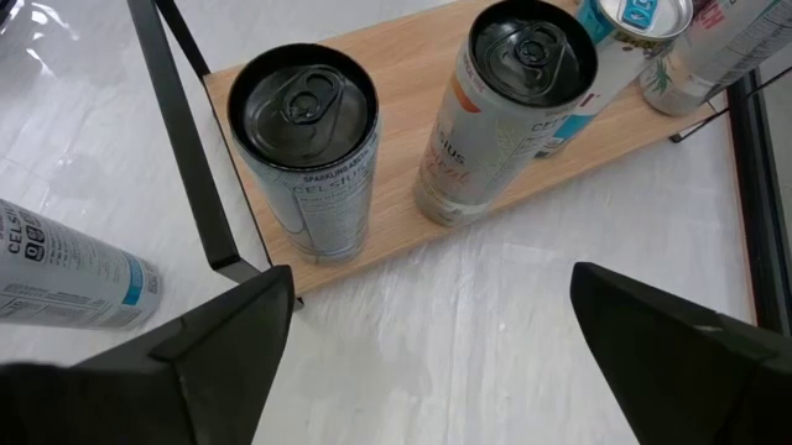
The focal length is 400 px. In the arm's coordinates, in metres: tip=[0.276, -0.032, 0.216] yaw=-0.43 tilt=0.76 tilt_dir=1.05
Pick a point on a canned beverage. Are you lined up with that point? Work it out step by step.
Canned beverage: pixel (303, 109)
Going straight down, the gripper lands at: (385, 356)
Error right in the image ≈ -0.044 m
Error up in the image ≈ 0.070 m
Image right, in the arm's axes = (cos(yaw), sin(yaw)) = (cos(-0.43), sin(-0.43)) = (0.909, -0.417)
Image up, in the arm's axes = (-sin(yaw), cos(yaw)) = (0.417, 0.909)
Move = error right × image right + error up × image up = -0.044 × (0.909, -0.417) + 0.070 × (0.417, 0.909) = (-0.011, 0.082) m
New position = tip + move = (0.276, -0.032) + (-0.011, 0.082) = (0.265, 0.050) m
Distance to move = √((-0.011)² + 0.082²) = 0.083 m
Lined up (within 0.02 m)? 0.083 ≥ 0.02, so no
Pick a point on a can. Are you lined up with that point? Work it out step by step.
Can: pixel (76, 283)
Going straight down, the gripper lands at: (385, 356)
Error right in the image ≈ -0.174 m
Error up in the image ≈ 0.027 m
Image right, in the arm's axes = (cos(yaw), sin(yaw)) = (cos(-0.43), sin(-0.43)) = (0.909, -0.417)
Image up, in the arm's axes = (-sin(yaw), cos(yaw)) = (0.417, 0.909)
Move = error right × image right + error up × image up = -0.174 × (0.909, -0.417) + 0.027 × (0.417, 0.909) = (-0.147, 0.097) m
New position = tip + move = (0.276, -0.032) + (-0.147, 0.097) = (0.129, 0.065) m
Distance to move = √((-0.147)² + 0.097²) = 0.176 m
Lined up (within 0.02 m)? 0.176 ≥ 0.02, so no
